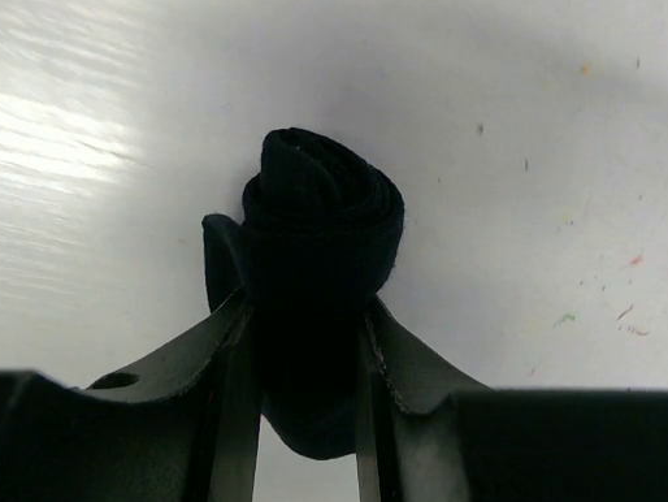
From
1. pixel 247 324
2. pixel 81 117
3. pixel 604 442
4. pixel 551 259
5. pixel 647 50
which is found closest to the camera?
pixel 604 442

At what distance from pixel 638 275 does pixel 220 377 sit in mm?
213

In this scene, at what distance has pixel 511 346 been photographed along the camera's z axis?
228 millimetres

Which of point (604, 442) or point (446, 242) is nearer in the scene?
point (604, 442)

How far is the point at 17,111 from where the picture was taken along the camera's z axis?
0.477ft

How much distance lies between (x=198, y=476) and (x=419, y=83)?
13.9 cm

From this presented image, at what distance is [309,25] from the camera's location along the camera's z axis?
153mm

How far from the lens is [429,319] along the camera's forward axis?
0.21m

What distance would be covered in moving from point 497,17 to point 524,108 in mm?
34

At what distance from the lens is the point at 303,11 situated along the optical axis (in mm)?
150

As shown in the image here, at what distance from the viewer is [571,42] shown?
0.17 m

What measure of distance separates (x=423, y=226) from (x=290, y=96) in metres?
0.07

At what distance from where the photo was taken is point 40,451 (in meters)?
0.04

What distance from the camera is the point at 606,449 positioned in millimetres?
32

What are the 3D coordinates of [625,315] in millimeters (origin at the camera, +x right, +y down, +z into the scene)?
(135, 30, 236)

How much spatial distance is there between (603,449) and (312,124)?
147 mm

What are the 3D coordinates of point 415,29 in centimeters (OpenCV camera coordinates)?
(2.6, -7.1, 16.0)

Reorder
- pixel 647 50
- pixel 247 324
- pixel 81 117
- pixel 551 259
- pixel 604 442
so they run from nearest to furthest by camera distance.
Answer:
pixel 604 442 → pixel 247 324 → pixel 81 117 → pixel 647 50 → pixel 551 259

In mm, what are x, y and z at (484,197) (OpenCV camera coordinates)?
(57, -21, 192)

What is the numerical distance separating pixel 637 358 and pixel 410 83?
0.605ft

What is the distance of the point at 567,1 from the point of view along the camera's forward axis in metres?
0.17
